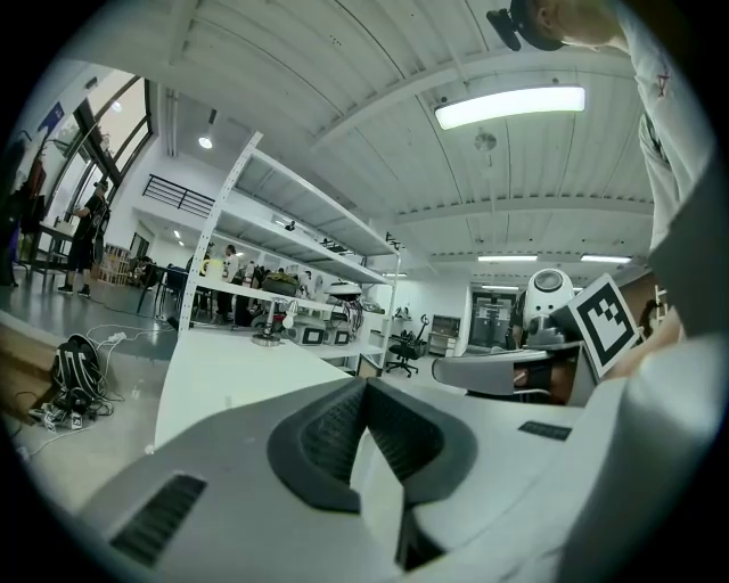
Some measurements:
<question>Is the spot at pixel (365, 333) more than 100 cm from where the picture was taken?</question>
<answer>yes</answer>
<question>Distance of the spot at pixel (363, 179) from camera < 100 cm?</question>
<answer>no</answer>
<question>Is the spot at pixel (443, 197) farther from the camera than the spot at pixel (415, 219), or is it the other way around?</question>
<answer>the spot at pixel (415, 219)</answer>
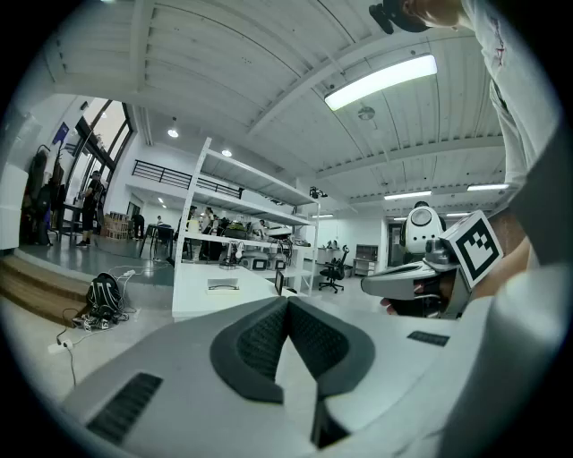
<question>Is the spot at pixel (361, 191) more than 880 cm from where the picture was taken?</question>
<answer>no</answer>
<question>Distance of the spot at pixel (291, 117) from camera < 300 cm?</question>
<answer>yes</answer>
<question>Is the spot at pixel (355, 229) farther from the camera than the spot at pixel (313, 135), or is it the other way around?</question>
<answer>the spot at pixel (355, 229)</answer>
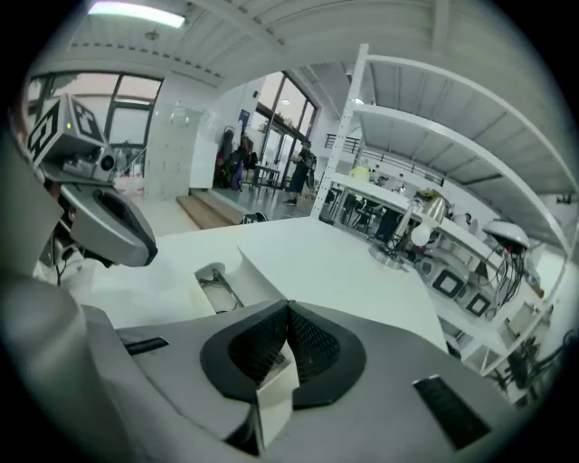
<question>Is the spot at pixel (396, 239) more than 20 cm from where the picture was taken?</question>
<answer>yes</answer>
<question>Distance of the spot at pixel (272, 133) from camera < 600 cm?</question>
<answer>yes</answer>
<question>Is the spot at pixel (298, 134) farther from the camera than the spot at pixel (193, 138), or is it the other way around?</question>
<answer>the spot at pixel (298, 134)</answer>
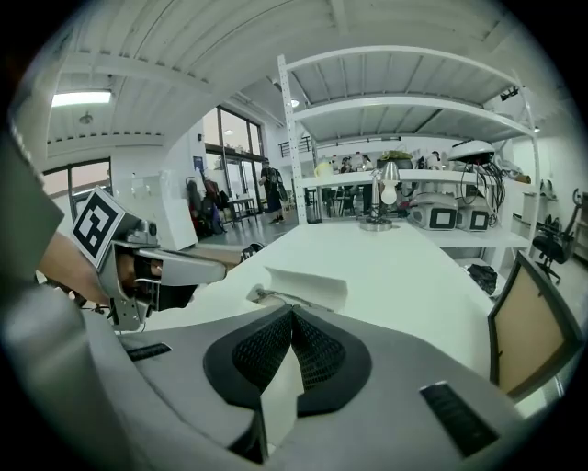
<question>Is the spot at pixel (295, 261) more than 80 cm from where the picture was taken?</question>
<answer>no</answer>
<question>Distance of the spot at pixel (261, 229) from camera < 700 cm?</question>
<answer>yes</answer>
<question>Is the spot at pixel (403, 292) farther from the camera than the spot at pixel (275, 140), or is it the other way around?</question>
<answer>the spot at pixel (275, 140)</answer>
